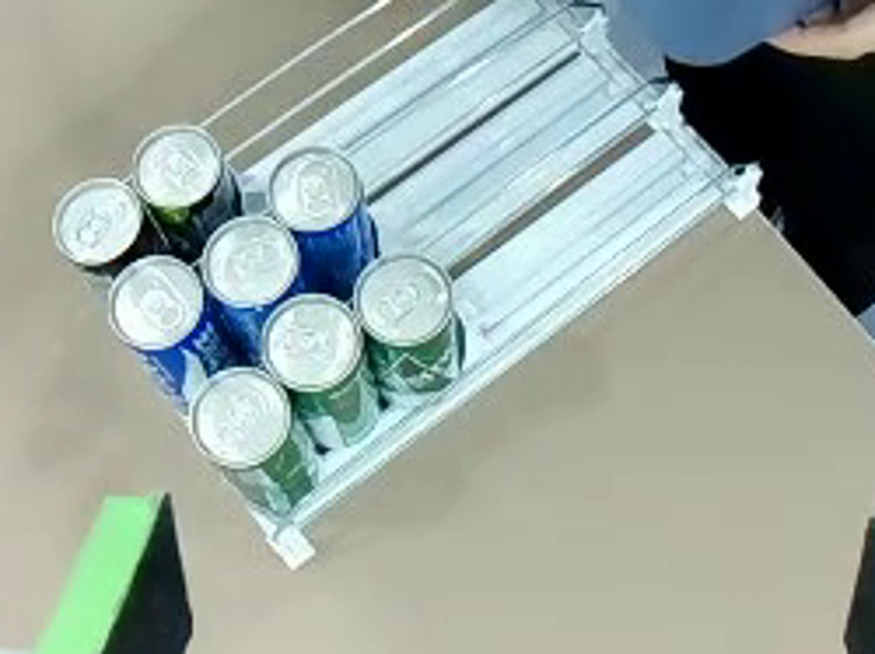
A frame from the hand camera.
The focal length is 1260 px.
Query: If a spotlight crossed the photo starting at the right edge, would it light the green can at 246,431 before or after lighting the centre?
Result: after
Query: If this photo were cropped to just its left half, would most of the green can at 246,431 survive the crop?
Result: yes
